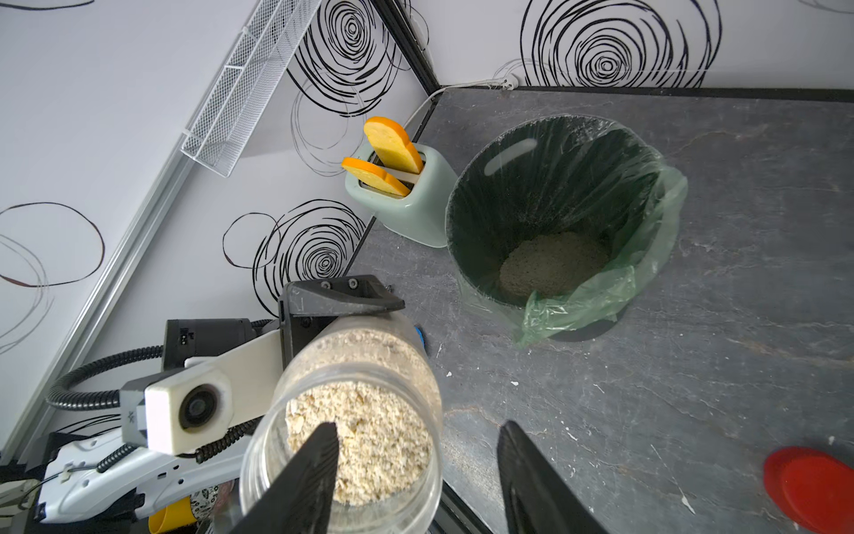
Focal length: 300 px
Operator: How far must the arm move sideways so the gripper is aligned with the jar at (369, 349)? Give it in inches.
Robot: left 0.9
